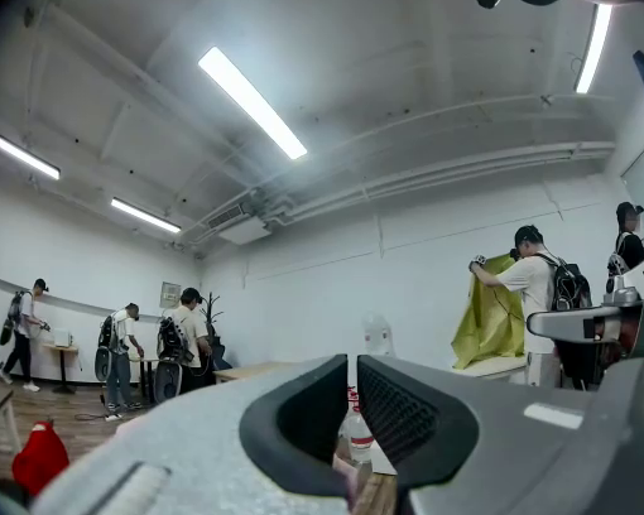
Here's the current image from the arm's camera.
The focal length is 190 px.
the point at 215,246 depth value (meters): 4.75
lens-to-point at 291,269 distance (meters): 3.23
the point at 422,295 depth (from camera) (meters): 2.06
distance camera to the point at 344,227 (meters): 2.93
